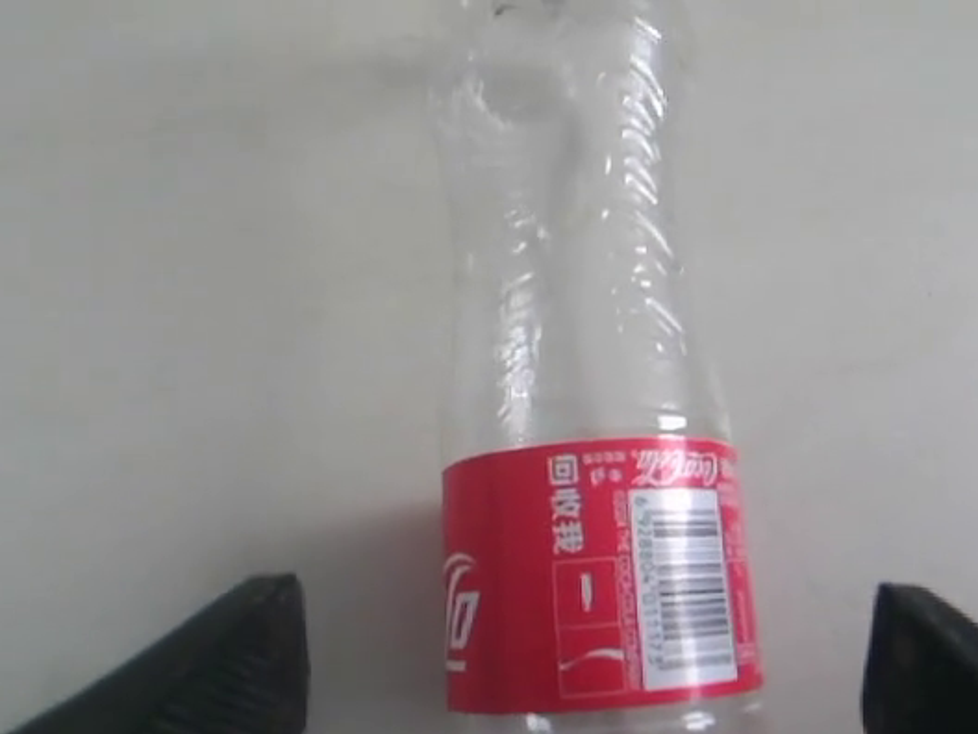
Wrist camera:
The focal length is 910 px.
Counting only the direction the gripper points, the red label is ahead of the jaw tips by 3.9 centimetres.
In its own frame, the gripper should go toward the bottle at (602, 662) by 0.1 centimetres right and 2.4 centimetres down.
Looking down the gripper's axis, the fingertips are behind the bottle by 3.0 centimetres.
